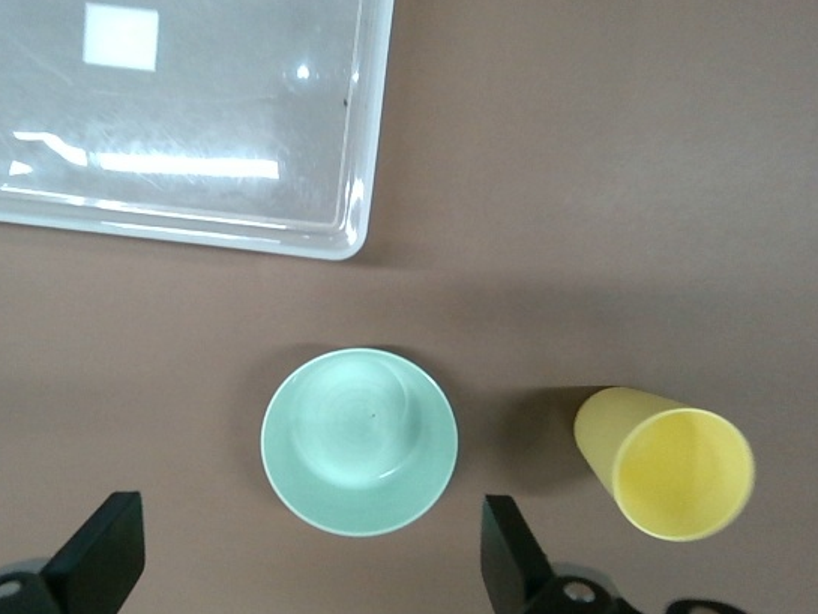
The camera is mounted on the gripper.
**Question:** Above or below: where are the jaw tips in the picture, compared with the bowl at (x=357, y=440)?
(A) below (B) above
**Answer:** A

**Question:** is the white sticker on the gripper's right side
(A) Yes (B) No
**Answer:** B

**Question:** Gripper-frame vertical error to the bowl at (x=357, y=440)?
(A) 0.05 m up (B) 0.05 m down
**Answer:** B

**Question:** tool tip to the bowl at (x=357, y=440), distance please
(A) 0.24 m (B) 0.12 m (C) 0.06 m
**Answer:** A

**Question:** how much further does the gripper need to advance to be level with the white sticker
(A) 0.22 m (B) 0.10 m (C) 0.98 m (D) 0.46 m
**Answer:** A

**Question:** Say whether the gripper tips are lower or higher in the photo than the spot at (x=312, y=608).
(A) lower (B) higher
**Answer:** B

